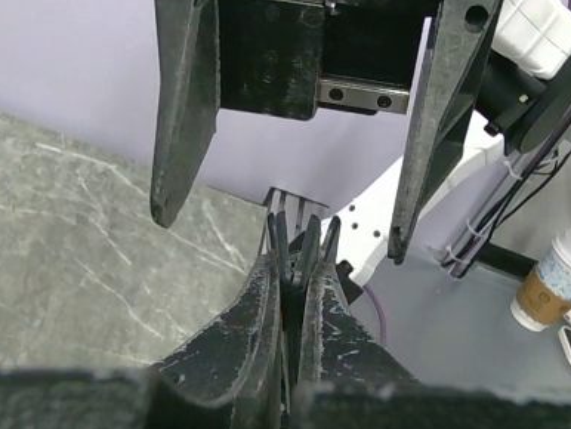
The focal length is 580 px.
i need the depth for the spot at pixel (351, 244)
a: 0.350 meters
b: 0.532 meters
b

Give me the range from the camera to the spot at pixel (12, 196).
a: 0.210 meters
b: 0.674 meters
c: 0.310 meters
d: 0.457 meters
b

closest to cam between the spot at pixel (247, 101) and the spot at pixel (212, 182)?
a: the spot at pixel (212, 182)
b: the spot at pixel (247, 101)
b

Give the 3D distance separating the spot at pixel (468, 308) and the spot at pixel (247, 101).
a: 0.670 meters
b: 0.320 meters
a

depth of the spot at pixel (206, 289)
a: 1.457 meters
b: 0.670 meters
b

